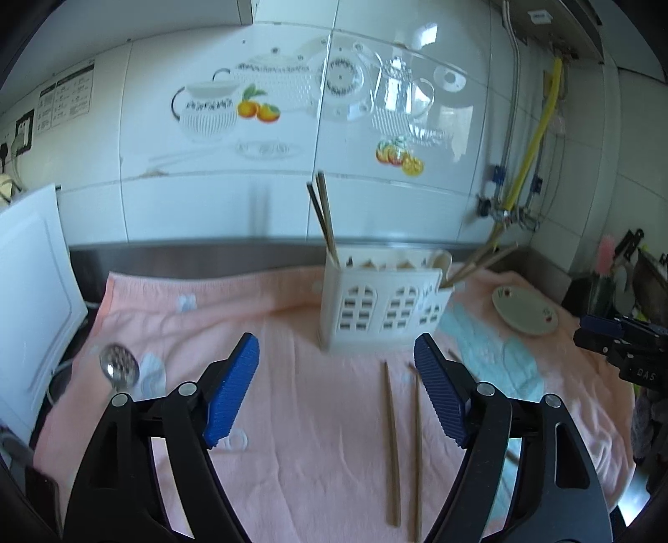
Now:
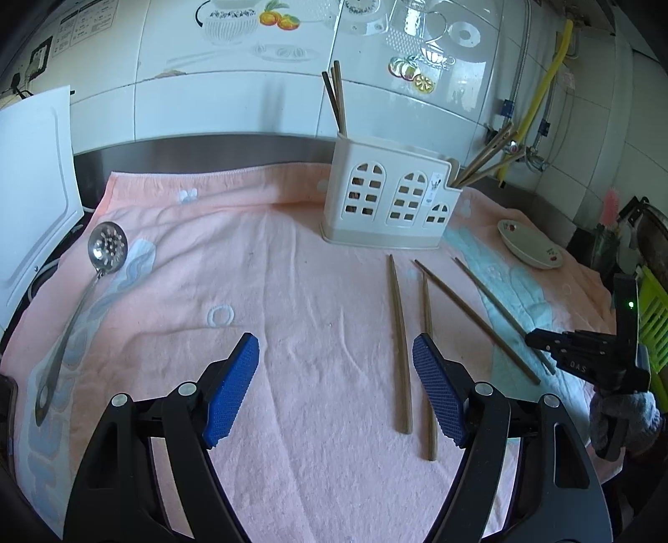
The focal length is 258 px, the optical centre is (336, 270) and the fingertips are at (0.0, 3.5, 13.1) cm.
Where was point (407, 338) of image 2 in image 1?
[398, 448]
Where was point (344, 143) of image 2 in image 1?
[334, 271]
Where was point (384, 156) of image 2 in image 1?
[374, 278]
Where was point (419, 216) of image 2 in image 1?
[411, 321]
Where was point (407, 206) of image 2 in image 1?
[399, 317]
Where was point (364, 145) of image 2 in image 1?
[353, 273]
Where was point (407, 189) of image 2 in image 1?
[398, 303]
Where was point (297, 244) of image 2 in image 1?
[296, 360]
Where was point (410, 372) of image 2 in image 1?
[400, 476]
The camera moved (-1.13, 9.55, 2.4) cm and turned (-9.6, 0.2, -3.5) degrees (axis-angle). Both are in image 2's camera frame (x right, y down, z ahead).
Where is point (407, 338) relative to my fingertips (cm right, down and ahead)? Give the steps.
Same point in image 1: (398, 448)
Lens distortion: too large to triangulate
Depth by eye ≈ 23.9 cm
Right of the camera ≈ 6.9 cm
Down from the camera ≈ 6.7 cm
From the fingertips = (right, down, depth) - fingertips = (6.9, 6.7, 23.9) - (0.0, 3.5, 13.1) = (6.9, 3.2, 10.8) cm
Would the fingertips close on that exact spot? no
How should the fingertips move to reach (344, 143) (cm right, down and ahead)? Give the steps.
Same point in image 1: (334, 271)
Lens distortion: too large to triangulate
Depth by eye ≈ 27.2 cm
Right of the camera ≈ 0.9 cm
Down from the camera ≈ -14.6 cm
From the fingertips = (right, down, depth) - fingertips = (0.9, -14.6, 27.2) - (0.0, 3.5, 13.1) = (0.9, -18.1, 14.1) cm
Would the fingertips close on that exact spot? no
